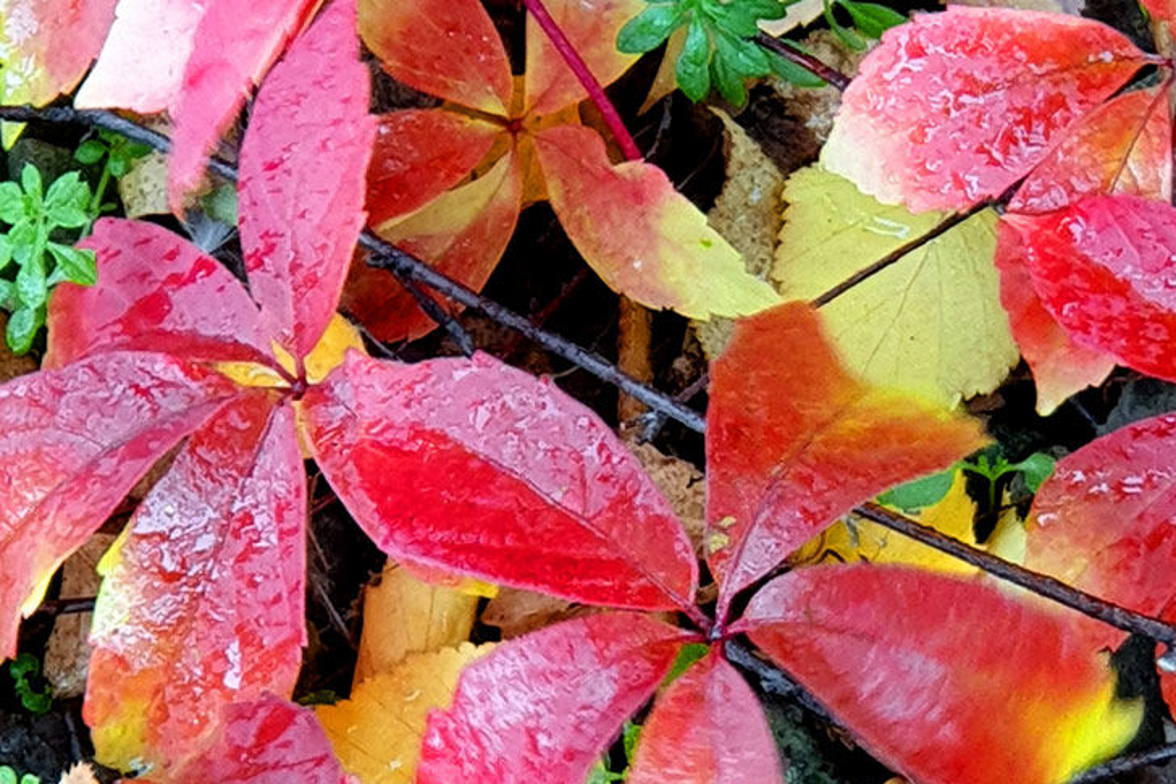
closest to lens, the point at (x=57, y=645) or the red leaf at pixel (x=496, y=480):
red leaf at pixel (x=496, y=480)
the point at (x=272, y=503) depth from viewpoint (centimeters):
45
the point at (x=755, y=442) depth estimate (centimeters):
41
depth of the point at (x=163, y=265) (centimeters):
46
